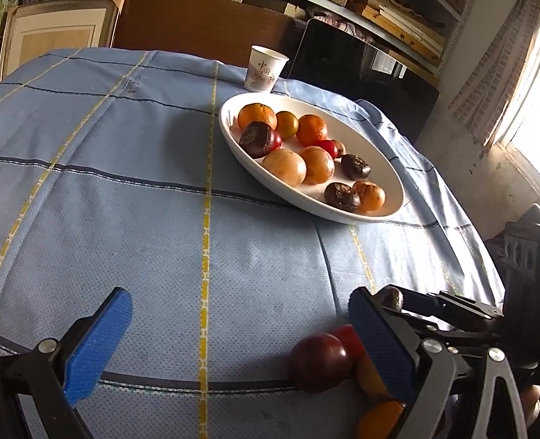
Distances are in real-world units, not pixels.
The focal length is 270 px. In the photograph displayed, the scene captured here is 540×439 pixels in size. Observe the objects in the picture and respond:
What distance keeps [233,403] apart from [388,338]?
0.349 ft

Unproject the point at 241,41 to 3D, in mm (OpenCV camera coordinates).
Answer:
(-112, -853, 1067)

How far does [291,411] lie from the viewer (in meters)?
0.14

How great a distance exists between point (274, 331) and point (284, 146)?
241mm

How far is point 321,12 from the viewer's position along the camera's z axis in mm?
1091

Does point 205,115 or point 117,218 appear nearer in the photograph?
point 117,218

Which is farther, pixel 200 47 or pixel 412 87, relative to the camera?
pixel 412 87

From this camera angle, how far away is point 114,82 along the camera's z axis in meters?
0.33

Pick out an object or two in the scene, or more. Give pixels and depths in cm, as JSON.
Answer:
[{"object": "red-purple fruit", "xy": [319, 362], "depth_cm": 14.2}]

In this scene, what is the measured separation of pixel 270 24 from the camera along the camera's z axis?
1028 mm

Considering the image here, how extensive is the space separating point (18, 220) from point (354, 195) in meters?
0.32

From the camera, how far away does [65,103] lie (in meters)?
0.25

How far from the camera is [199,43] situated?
1.02 metres

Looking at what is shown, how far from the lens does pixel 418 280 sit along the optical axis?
276 mm

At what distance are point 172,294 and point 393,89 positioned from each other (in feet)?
5.20

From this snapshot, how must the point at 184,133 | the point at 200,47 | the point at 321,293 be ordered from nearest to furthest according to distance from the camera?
the point at 321,293 → the point at 184,133 → the point at 200,47

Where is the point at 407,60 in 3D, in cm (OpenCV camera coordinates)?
(85.0, -92.9, 122.7)

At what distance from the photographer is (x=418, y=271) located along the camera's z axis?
0.29 meters
